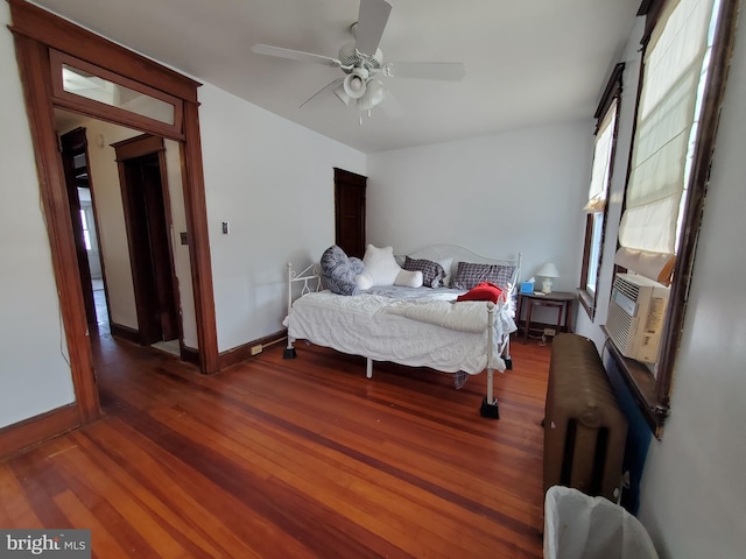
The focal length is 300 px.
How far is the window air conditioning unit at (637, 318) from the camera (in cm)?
116.6
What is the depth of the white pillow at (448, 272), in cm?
388.4
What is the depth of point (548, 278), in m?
3.338
